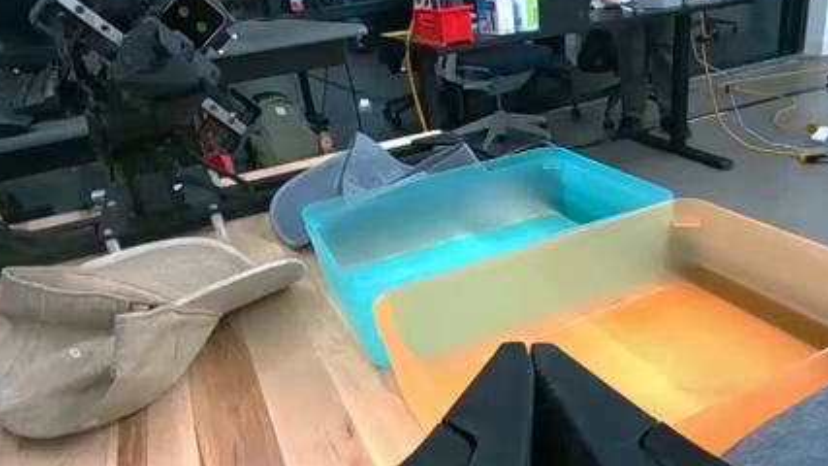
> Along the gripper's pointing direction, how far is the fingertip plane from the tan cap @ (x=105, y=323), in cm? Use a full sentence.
Only counting the approach direction, the tan cap @ (x=105, y=323) is forward of the fingertip plane by 28.9 centimeters.
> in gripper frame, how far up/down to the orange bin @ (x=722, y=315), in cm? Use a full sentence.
The up/down offset of the orange bin @ (x=722, y=315) from the tool axis, in the gripper's own frame, is 13.9 centimeters down.
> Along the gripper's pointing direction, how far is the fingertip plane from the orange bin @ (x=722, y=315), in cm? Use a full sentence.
Only counting the approach direction, the orange bin @ (x=722, y=315) is forward of the fingertip plane by 30.8 centimeters.
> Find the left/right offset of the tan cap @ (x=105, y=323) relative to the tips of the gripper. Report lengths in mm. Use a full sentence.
Taken left-right from the claw, the tan cap @ (x=105, y=323) is located 266 millimeters left.
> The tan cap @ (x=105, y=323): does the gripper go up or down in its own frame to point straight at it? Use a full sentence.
In the end effector's frame, pointing straight at the tan cap @ (x=105, y=323) requires the gripper to move down.
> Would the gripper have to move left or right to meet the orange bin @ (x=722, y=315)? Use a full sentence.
In this image, the orange bin @ (x=722, y=315) sits on the gripper's right.
